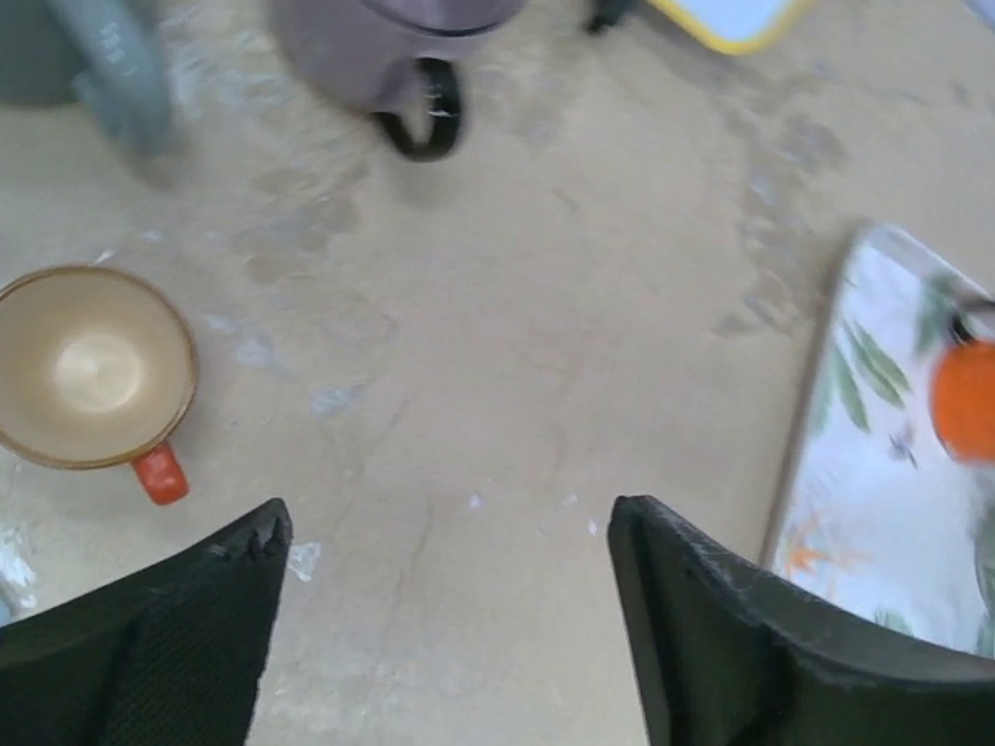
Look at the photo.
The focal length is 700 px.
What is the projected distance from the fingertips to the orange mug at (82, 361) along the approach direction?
9.8 cm
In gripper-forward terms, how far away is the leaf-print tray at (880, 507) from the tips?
17.9 cm
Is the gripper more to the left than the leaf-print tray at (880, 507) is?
yes
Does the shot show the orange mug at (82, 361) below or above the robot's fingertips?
above
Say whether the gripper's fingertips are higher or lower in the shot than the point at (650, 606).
higher
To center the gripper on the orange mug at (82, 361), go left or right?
left
